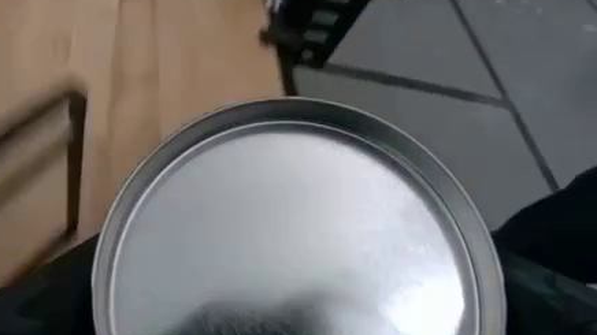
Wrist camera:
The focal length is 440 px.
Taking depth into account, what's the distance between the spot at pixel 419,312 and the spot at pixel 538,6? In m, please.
3.821 m.
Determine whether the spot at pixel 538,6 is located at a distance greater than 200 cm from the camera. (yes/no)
Yes.
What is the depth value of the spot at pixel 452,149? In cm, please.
204.5 cm.
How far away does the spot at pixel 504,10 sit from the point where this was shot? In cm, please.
305.9 cm.
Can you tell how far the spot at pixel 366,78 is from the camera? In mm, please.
2070 mm.
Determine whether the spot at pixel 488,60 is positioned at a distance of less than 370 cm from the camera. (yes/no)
Yes.
